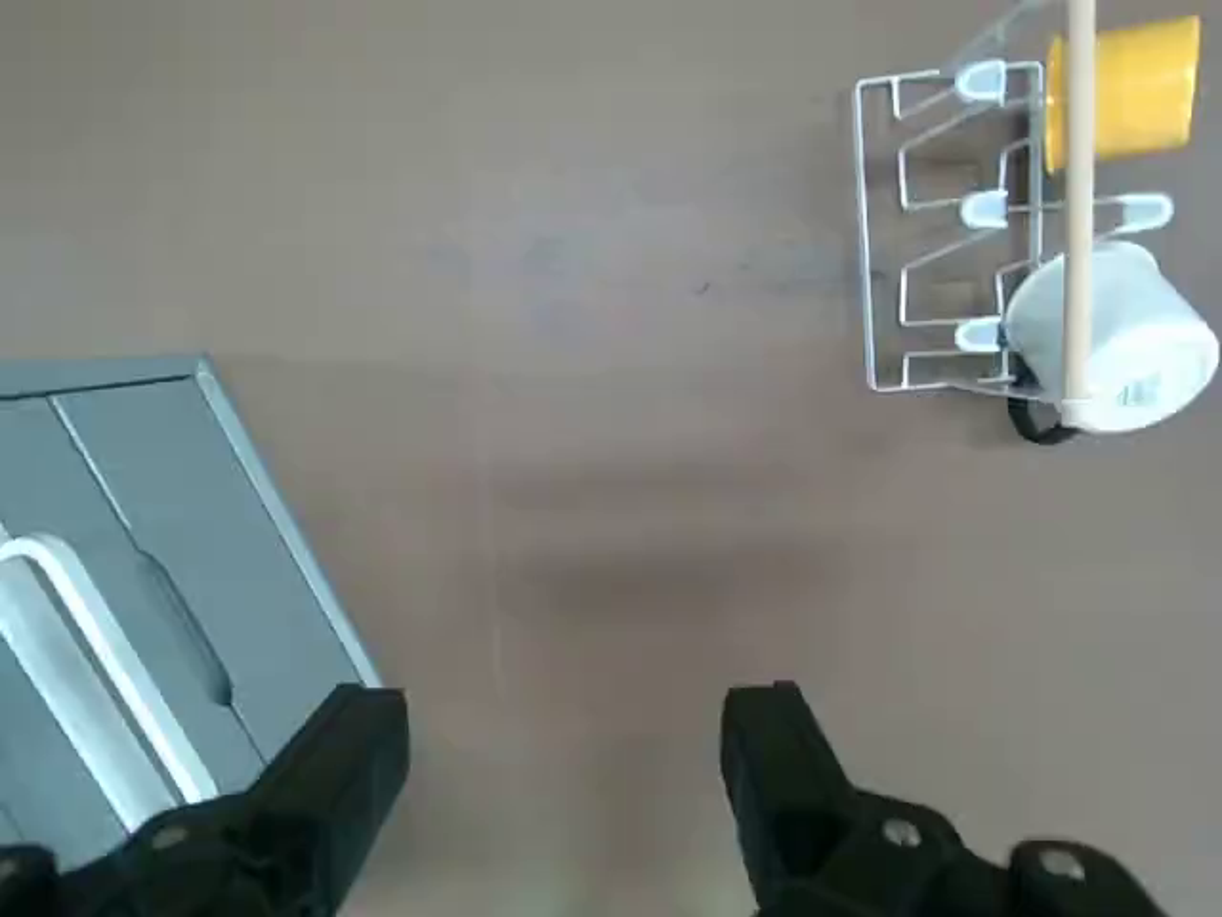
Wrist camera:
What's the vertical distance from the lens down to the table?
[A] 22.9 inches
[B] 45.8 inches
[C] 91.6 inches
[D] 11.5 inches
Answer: [A] 22.9 inches
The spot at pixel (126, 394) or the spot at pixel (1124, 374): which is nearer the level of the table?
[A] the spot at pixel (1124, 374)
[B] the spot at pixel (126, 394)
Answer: [B] the spot at pixel (126, 394)
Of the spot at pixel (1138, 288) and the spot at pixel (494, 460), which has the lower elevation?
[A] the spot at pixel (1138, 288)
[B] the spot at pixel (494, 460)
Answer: [B] the spot at pixel (494, 460)
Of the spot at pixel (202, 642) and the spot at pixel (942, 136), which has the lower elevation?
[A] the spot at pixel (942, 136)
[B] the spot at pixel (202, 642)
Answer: [A] the spot at pixel (942, 136)
